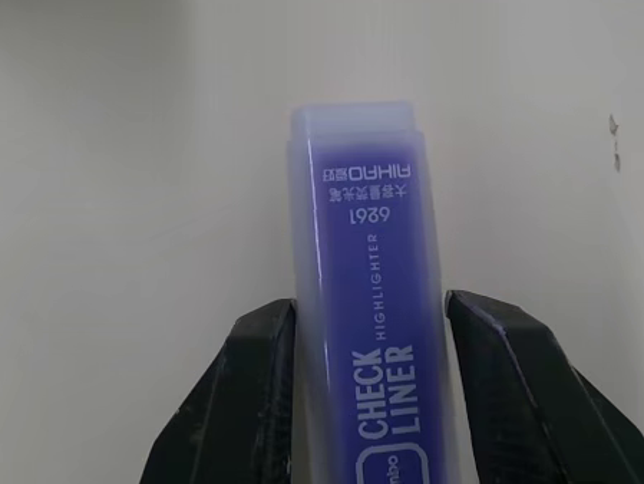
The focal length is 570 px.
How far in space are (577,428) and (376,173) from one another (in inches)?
1.87

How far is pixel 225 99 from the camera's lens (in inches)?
4.83

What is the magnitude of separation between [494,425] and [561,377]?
0.013 m

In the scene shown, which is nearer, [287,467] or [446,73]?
[287,467]

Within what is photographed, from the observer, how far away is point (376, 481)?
83 mm

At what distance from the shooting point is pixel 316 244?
8.9 cm

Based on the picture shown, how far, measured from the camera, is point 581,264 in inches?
5.07

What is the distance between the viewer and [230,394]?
0.068 meters

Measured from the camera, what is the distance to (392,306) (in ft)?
0.289

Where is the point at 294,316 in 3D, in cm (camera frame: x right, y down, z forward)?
(-0.4, 1.2, 9.3)

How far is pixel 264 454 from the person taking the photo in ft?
0.205

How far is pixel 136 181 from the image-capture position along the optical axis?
118mm

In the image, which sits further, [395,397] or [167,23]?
[167,23]

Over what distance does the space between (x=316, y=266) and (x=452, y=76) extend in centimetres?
6.6

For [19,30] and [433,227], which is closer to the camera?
[433,227]

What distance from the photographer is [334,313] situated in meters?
0.087

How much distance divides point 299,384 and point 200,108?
0.208ft

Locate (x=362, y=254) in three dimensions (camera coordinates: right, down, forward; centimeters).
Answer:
(0.6, 0.2, 8.9)

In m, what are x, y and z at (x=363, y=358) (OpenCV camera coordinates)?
(0.006, 0.018, 0.086)

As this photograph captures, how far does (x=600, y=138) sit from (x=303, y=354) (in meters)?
0.093
